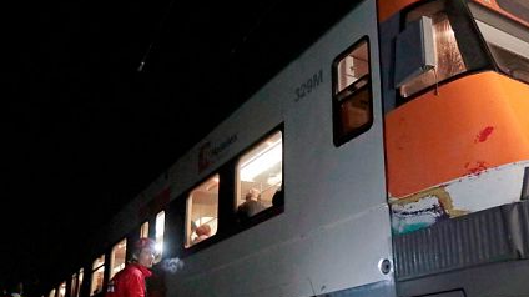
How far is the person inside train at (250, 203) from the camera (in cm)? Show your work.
Endpoints: (235, 215), (262, 198)
Real span ≈ 32.1 cm
Span in pixels = √((262 − 235)² + (215 − 198)²) = 32 px
Focal length ≈ 550 px
Depth = focal length × real span / span in pixels = 550 × 32.1 / 32 = 551.7 cm
